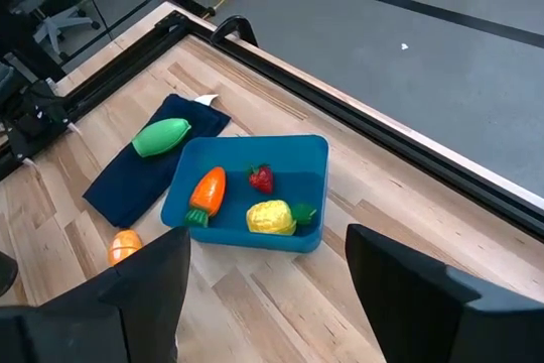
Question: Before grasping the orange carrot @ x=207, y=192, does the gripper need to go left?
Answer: yes

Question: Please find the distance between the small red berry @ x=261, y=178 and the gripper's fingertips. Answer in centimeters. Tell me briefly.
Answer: roughly 30.6 cm

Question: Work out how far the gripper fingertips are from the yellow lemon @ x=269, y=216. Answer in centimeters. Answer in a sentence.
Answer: It's 25.1 cm.

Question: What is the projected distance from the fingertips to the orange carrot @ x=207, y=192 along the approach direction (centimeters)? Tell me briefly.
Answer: Approx. 29.3 cm.

